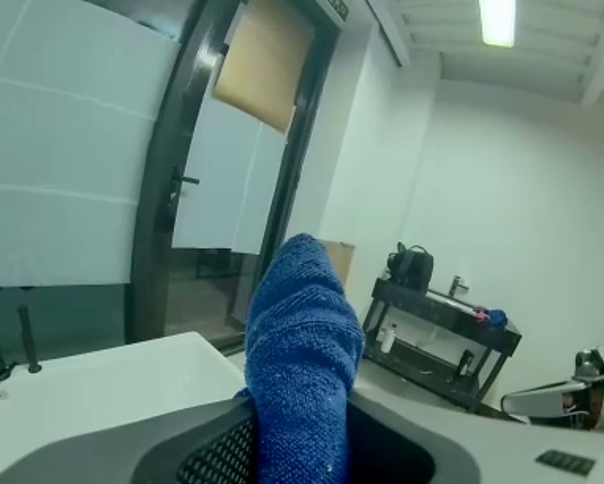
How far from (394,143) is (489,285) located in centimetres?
134.9

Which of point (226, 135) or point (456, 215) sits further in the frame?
point (456, 215)

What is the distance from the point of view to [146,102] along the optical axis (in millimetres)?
861

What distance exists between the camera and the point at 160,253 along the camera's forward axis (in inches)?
41.56

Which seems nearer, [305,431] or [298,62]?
[305,431]

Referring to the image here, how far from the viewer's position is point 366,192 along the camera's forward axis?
1.91 meters

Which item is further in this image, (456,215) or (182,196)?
(456,215)

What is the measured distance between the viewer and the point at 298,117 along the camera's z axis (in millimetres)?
1530

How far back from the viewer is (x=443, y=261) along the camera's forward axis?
1744mm

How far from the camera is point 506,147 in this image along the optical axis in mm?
1522

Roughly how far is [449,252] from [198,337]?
183.4 cm

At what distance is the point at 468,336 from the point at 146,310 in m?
1.85

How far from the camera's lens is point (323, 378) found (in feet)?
0.25

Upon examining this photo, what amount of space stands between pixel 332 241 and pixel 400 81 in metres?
1.53

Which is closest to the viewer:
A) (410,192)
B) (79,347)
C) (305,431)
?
(305,431)

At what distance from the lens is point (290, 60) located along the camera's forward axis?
133.6cm

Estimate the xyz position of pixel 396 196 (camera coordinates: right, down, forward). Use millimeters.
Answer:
(744, -371, 1849)

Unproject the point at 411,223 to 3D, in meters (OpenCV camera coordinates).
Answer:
(0.902, -0.166, 1.888)

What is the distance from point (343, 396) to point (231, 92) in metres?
1.39

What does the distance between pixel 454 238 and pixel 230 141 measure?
1.72 metres

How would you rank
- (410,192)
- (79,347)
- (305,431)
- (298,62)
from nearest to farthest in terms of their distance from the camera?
(305,431)
(79,347)
(298,62)
(410,192)

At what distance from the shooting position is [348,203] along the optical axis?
1729mm

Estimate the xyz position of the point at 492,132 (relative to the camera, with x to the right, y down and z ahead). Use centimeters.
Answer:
(150.2, -93.0, 157.7)
